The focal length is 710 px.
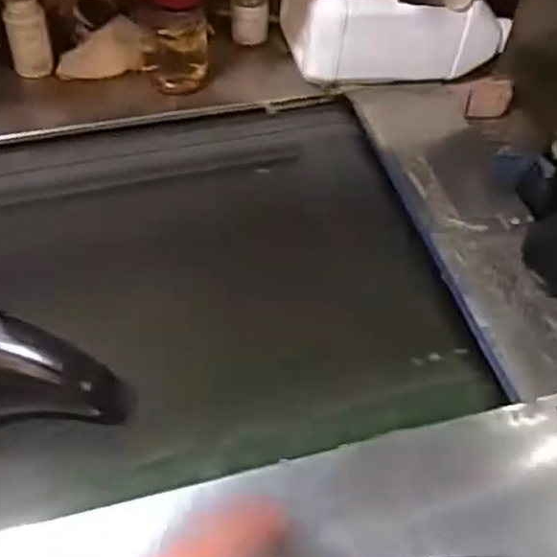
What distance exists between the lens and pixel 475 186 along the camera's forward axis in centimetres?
85.7

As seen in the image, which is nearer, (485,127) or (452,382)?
(452,382)

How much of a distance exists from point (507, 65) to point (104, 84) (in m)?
0.550

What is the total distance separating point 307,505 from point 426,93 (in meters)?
0.574

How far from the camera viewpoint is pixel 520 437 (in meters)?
0.641

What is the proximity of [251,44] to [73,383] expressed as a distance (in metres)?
0.573

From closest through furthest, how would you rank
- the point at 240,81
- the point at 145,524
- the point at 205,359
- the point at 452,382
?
the point at 145,524 < the point at 452,382 < the point at 205,359 < the point at 240,81

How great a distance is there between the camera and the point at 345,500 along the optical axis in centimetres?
60.6

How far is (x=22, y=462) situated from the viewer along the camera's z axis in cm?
70.9

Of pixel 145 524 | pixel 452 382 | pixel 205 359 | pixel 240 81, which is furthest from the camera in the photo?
pixel 240 81

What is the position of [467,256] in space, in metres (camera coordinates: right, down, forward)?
(0.205, -0.024, 0.771)

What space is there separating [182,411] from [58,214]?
10.96 inches

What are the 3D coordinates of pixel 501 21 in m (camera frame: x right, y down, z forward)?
(0.300, -0.345, 0.937)

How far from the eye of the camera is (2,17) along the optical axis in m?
0.902

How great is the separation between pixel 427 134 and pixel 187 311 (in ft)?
1.252

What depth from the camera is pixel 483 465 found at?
0.624m

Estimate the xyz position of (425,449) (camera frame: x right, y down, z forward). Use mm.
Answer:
(128, 148, 625)

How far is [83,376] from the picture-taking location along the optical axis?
2.137 ft

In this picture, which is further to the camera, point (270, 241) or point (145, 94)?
point (145, 94)

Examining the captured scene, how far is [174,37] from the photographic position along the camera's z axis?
885 millimetres

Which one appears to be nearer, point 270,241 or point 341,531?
point 341,531

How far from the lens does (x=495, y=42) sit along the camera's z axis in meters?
0.940

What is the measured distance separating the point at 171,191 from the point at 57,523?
414 millimetres
